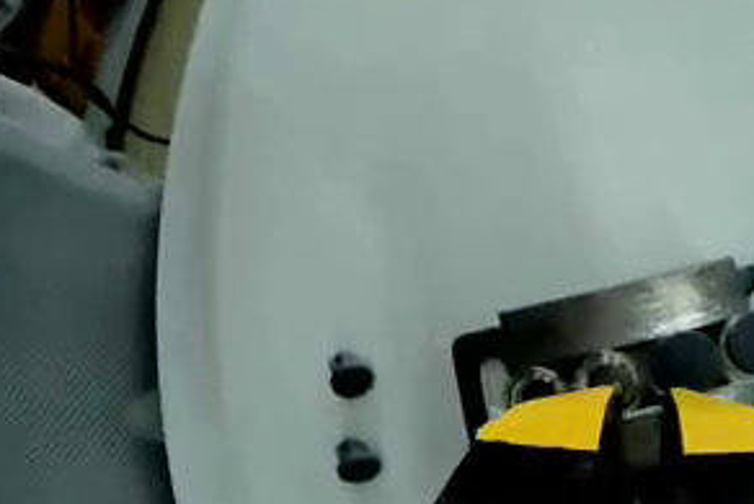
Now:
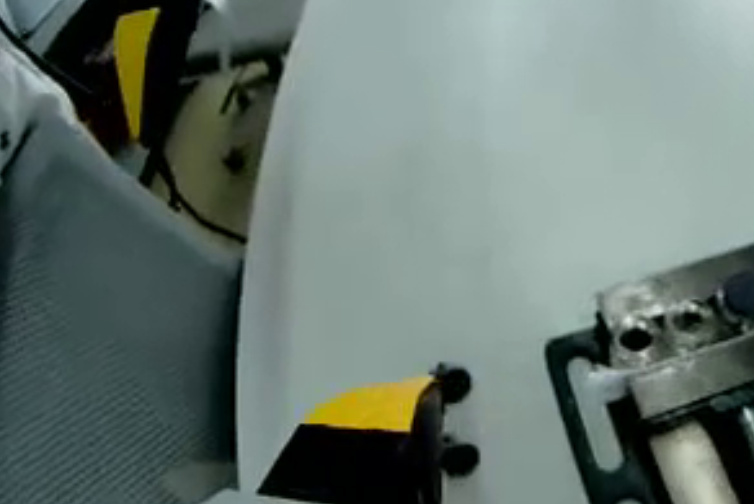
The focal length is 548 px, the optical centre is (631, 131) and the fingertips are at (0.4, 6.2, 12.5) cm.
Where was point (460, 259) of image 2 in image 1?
[395, 228]
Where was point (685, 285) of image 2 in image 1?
[616, 322]
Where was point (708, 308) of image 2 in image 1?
[634, 371]
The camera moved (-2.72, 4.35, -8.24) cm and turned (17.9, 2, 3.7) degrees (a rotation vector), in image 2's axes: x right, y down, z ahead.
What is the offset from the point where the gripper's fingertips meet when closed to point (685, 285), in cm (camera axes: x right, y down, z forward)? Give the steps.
Match in image 1: (616, 322)
Lens distortion: small
With the camera's turn undone = (616, 322) rotated by (-17.9, -2, -3.7) degrees = (613, 547)
Parallax in y = 547 - 285 = 262 px
Pixels from centre = 547 - 131 = 416 px
Depth = (focal length * move down - pixels from centre * move ahead) / parallax = (548 * 4.35 - 416 * (-8.24)) / 262 = (2383.8 - (-3427.84)) / 262 = 5811.64 / 262 = 22.2 cm
Right of the camera ≈ 2.3 cm
Down from the camera ≈ 6.4 cm
Offset = (right, down, depth) - fingertips = (2.3, 6.4, 22.2) - (0.4, 6.2, 12.5) = (1.9, 0.2, 9.7) cm
Between the fingers? no
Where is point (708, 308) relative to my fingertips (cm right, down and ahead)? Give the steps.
Match in image 1: (634, 371)
Lens distortion: large, but it mostly cancels out here
With the camera's turn undone = (634, 371) rotated by (-17.9, -2, -3.7) degrees = (639, 616)
Parallax in y = 616 - 308 = 308 px
Pixels from centre = 616 - 131 = 485 px
Depth = (focal length * move down - pixels from centre * move ahead) / parallax = (548 * 4.35 - 485 * (-8.24)) / 308 = (2383.8 - (-3996.4)) / 308 = 6380.2 / 308 = 20.7 cm
Right of the camera ≈ 3.1 cm
Down from the camera ≈ 7.0 cm
Offset = (right, down, depth) - fingertips = (3.1, 7.0, 20.7) - (0.4, 6.2, 12.5) = (2.7, 0.8, 8.2) cm
Between the fingers? no
